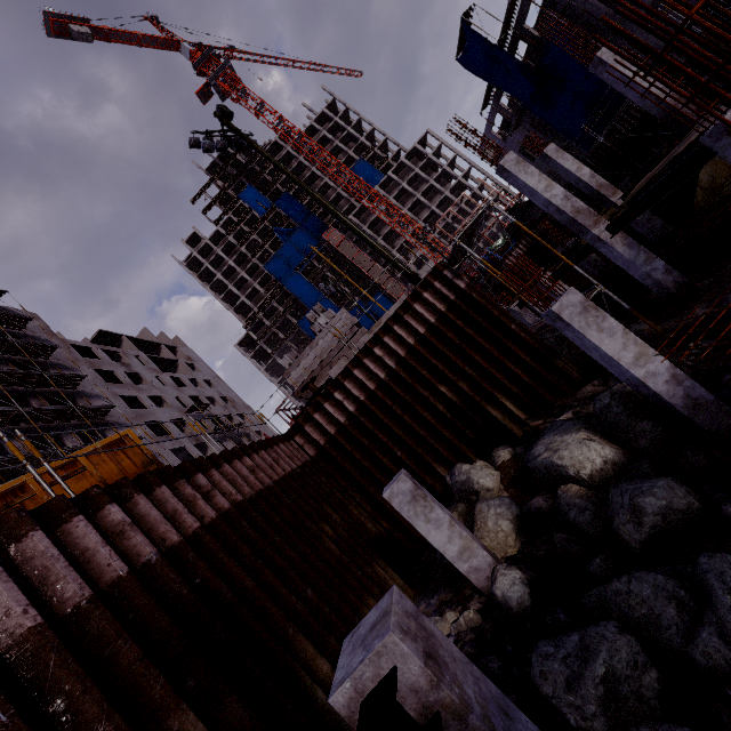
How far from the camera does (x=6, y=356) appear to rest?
3003 cm

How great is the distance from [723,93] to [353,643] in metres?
4.96

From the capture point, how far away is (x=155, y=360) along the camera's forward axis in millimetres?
53031

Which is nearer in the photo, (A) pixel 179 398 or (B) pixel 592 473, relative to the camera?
(B) pixel 592 473

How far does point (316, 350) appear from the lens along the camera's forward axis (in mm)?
15758

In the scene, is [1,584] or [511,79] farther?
[511,79]

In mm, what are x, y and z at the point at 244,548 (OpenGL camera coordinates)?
(-1979, -3011, -6004)

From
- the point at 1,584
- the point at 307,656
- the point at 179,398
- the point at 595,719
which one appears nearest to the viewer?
the point at 1,584

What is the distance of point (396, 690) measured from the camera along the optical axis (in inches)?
83.7

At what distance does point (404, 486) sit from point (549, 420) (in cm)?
584

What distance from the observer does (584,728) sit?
4074mm

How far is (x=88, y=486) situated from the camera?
674 centimetres

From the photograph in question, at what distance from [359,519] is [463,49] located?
43.6 metres

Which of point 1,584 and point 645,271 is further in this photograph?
point 645,271

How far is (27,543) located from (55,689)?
1420mm

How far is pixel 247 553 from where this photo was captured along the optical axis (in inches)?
235

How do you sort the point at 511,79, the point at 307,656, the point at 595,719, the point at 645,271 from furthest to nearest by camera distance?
the point at 511,79 → the point at 645,271 → the point at 307,656 → the point at 595,719

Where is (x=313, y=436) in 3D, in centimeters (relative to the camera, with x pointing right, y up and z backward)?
(-174, -239, -1225)

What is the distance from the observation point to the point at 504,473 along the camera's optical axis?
32.2 feet

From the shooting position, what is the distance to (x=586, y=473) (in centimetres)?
746

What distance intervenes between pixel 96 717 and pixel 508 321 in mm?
12023

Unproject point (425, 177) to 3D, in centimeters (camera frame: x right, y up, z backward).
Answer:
(1227, 3846, -7481)

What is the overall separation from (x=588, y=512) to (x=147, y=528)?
750cm
